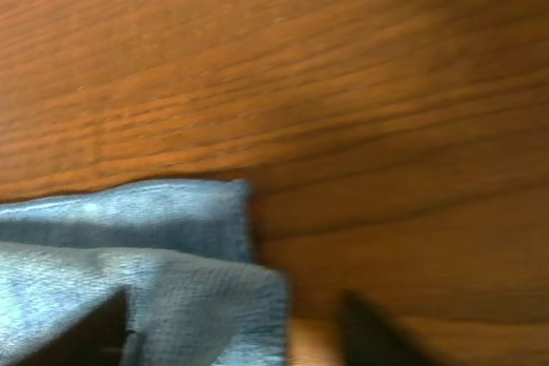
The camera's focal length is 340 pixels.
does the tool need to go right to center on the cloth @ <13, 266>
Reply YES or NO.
NO
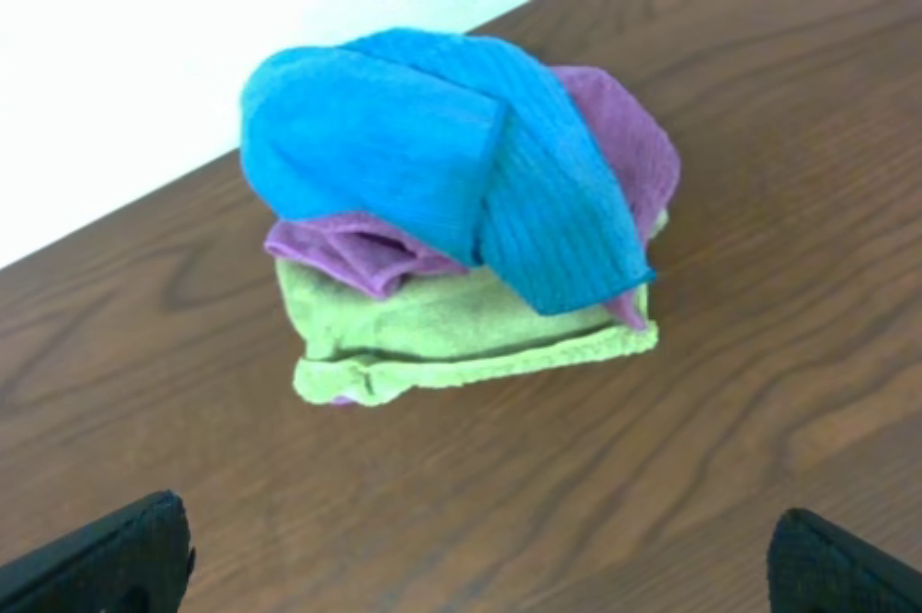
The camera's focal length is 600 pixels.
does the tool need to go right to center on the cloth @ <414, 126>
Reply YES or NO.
NO
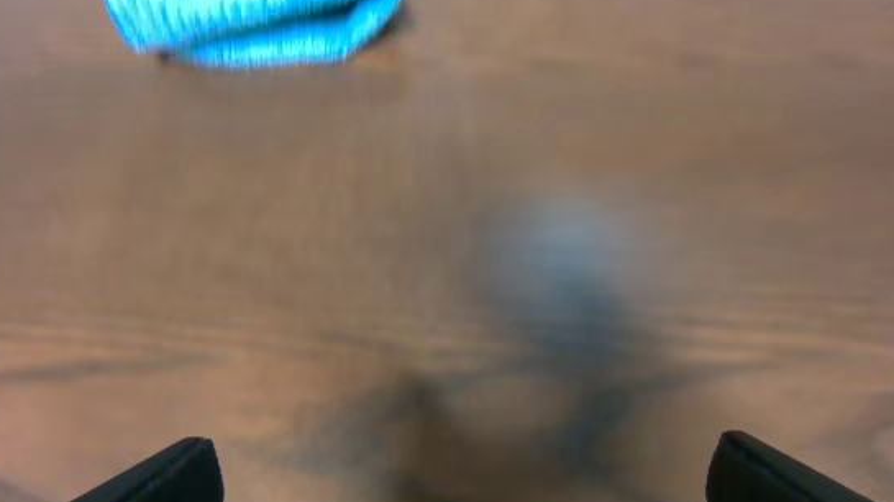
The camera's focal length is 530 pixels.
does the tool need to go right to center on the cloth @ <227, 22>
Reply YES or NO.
NO
